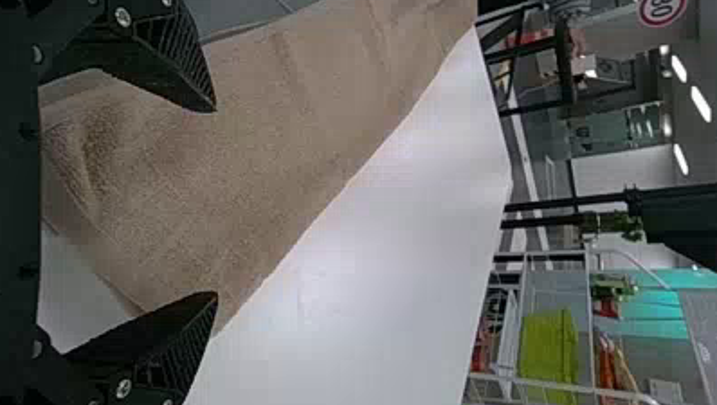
nearer the camera? the spot at (328, 382) or the spot at (436, 197)
spot at (328, 382)
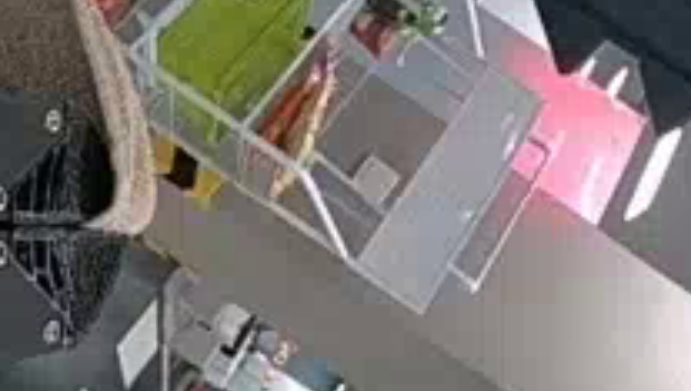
nearer the camera? the spot at (171, 222) or the spot at (252, 165)
spot at (252, 165)
